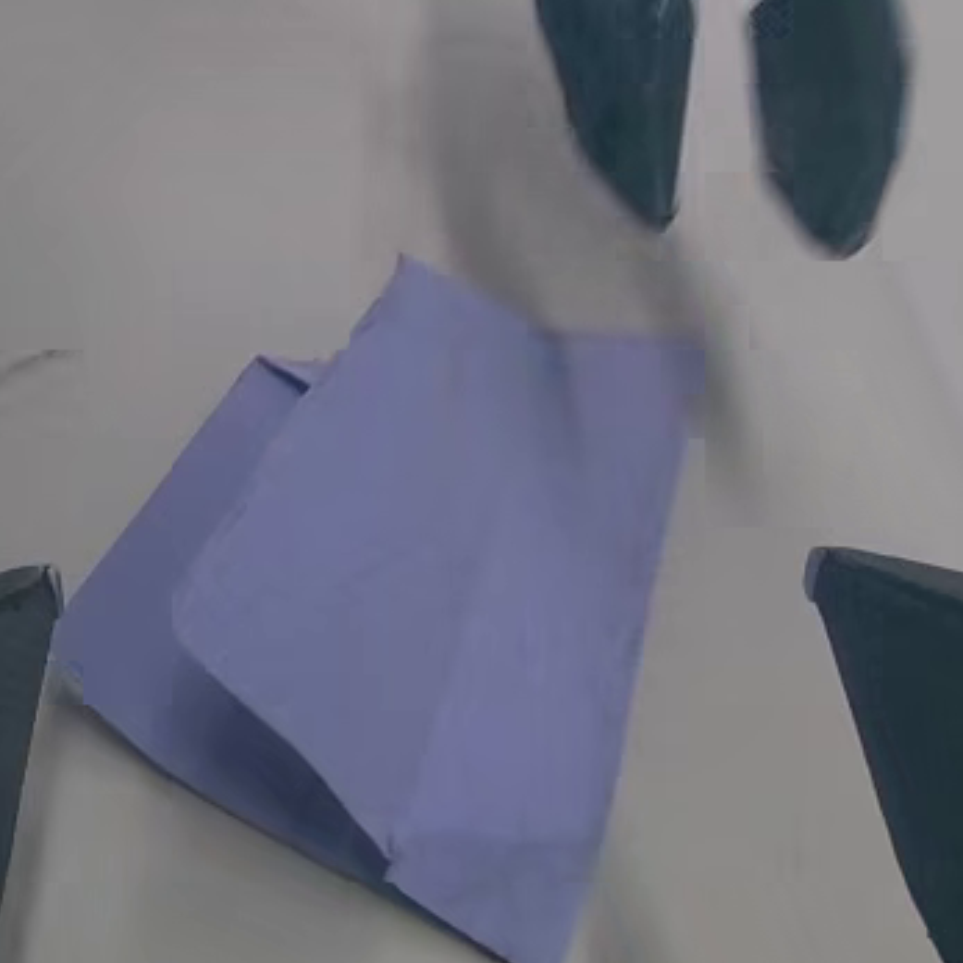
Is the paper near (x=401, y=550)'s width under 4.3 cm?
no
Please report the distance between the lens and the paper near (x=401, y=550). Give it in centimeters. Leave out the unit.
15.6
